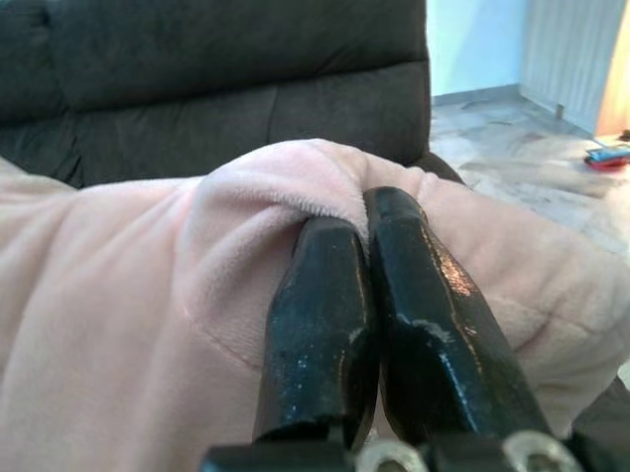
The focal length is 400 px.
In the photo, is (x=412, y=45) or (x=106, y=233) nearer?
(x=106, y=233)

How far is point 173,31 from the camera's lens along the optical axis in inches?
26.82

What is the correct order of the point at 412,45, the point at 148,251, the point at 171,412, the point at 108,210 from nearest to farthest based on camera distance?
the point at 171,412
the point at 148,251
the point at 108,210
the point at 412,45

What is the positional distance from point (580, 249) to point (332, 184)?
5.9cm

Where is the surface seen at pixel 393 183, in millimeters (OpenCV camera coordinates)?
(21, -14, 106)

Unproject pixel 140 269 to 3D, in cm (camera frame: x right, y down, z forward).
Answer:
(-4.5, 0.8, 10.2)

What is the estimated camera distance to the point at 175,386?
0.08m

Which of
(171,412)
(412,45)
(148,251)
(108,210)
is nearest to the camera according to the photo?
(171,412)

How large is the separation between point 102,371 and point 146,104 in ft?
2.55

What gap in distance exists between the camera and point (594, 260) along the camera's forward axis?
89mm

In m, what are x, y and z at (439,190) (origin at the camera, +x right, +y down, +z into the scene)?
(0.034, -0.012, 0.109)

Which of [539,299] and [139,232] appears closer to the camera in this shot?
[539,299]

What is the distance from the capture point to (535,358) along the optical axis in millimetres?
85

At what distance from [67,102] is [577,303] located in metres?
0.93

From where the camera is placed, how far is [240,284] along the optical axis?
84mm

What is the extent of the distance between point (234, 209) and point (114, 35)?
0.78m

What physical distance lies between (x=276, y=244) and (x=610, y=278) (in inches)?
2.84

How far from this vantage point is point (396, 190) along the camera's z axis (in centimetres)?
9.3

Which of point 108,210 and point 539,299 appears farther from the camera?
point 108,210

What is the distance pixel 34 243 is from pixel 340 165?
93 millimetres

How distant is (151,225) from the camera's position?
4.51 inches

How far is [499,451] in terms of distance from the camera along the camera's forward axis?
5.5 centimetres

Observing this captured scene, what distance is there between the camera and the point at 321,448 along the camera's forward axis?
5.5 cm
